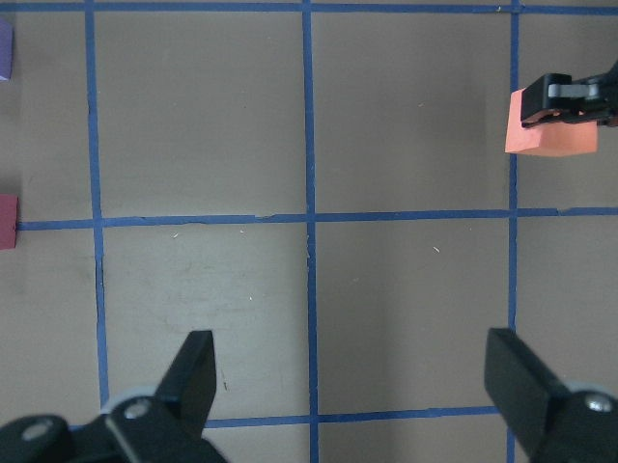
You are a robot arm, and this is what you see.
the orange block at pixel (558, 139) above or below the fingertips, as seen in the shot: Above
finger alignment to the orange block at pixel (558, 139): Right 0.20 m, up 0.07 m
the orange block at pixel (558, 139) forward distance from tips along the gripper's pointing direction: 0.26 m
